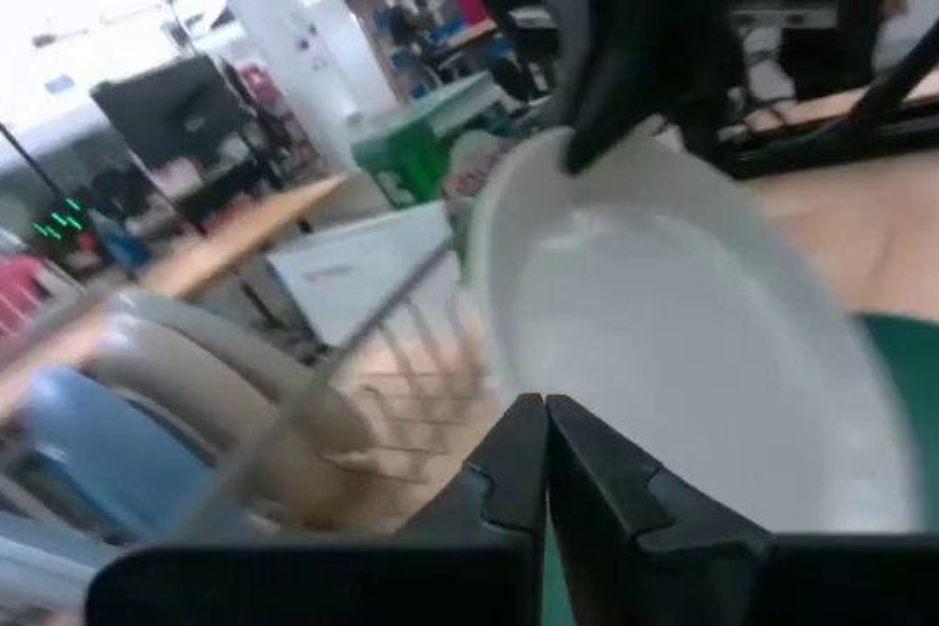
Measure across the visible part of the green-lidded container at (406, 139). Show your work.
True size ≈ 16.0 cm
Edges: (371, 174), (502, 112)
Size in pixels = √((502 - 371)² + (174 - 112)²) = 145 px
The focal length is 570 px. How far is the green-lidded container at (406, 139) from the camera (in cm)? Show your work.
Depth = focal length × true size / size in pixels = 570 × 16.0 / 145 = 62.9 cm
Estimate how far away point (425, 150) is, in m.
0.58
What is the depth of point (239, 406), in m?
0.32
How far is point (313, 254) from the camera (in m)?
0.48
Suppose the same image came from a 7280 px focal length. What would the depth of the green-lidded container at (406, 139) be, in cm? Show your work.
Depth = focal length × true size / size in pixels = 7280 × 16.0 / 145 = 803.3 cm
